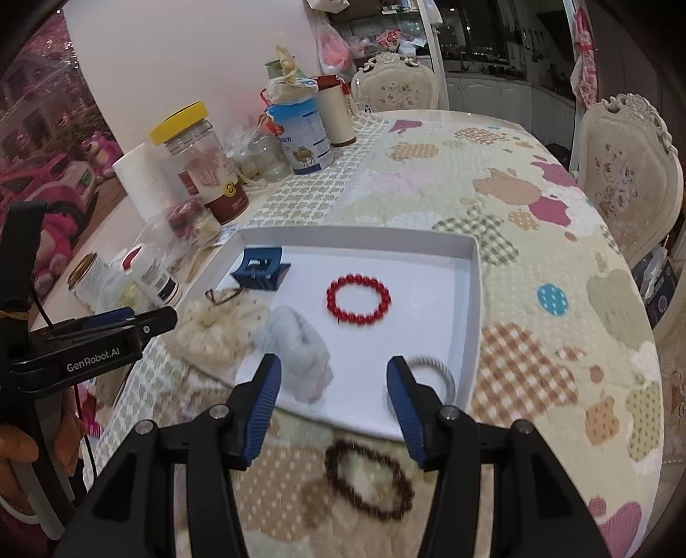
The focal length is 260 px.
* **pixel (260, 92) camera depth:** 24.8 inches
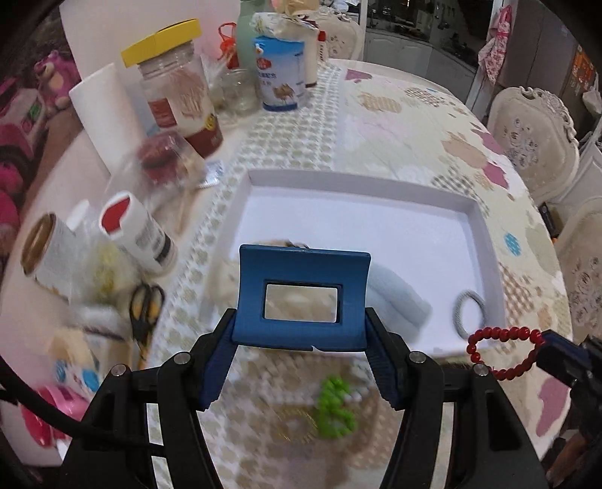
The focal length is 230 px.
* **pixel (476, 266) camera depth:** 9.7 inches
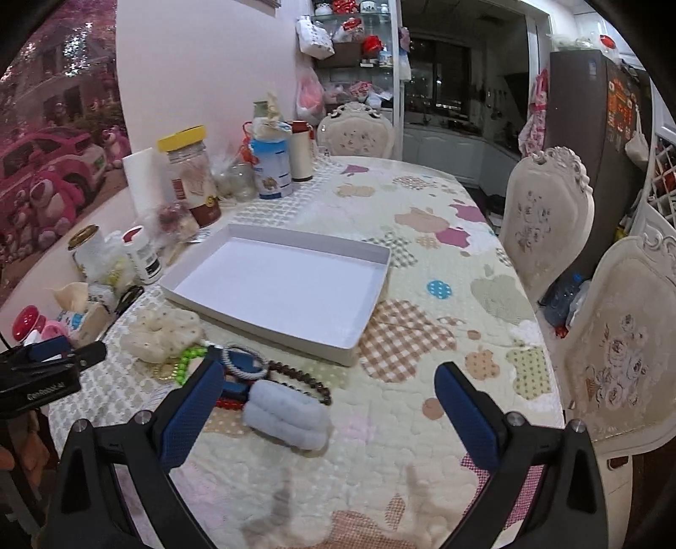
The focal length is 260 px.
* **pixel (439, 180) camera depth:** 30.0 inches
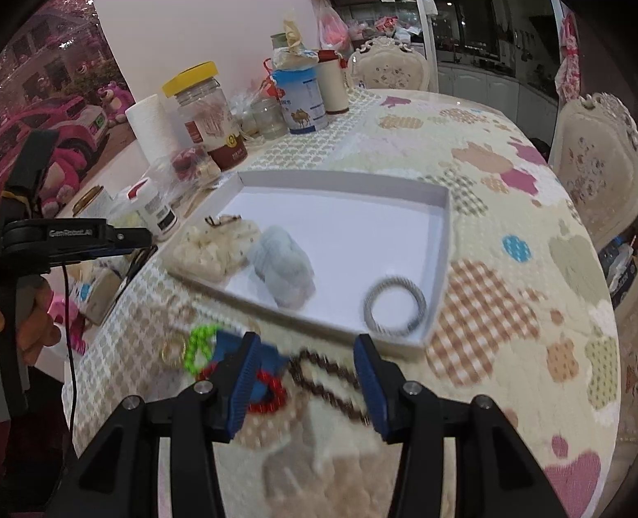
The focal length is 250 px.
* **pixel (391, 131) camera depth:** 18.8 inches
